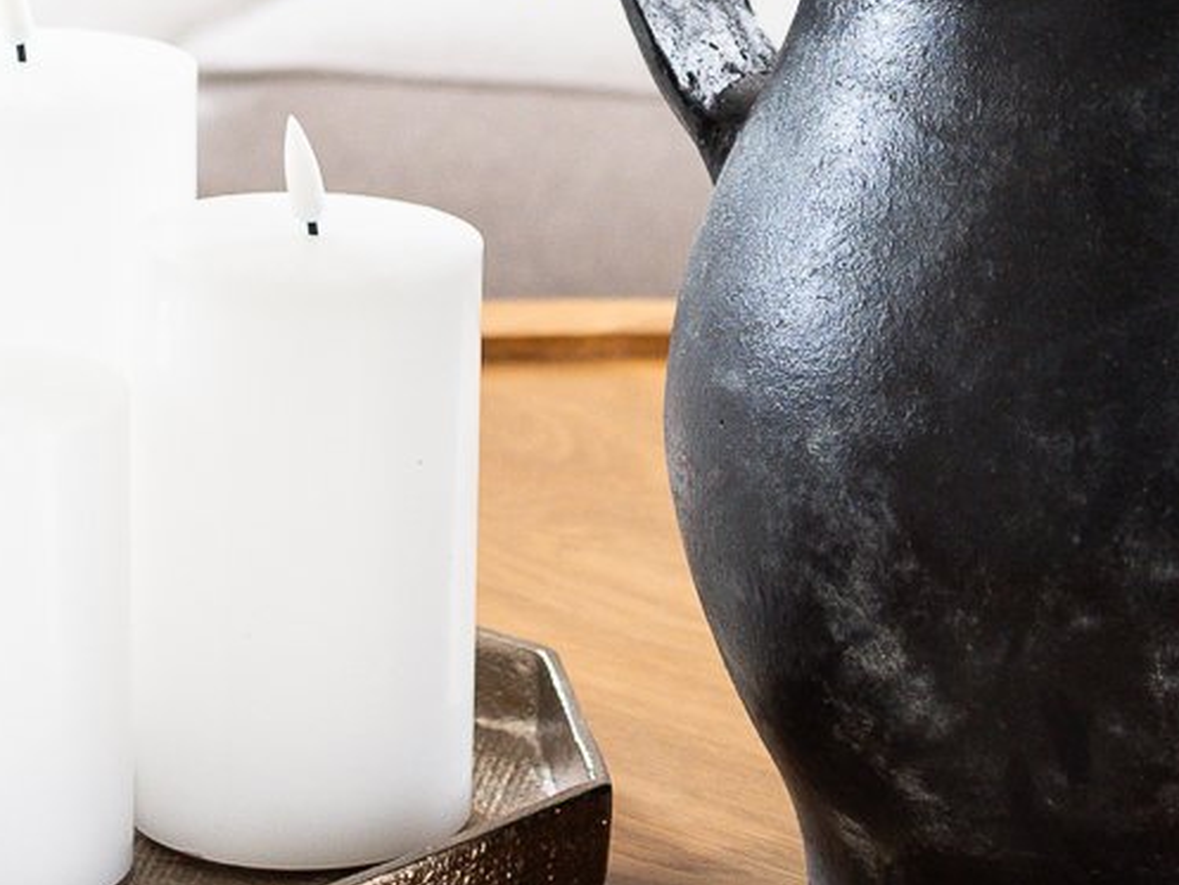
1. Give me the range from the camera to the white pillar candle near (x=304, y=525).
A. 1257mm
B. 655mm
A.
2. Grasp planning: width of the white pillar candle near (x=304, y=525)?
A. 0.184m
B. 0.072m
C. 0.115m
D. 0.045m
B.
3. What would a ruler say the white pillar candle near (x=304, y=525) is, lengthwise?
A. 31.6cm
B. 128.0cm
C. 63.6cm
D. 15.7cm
D.
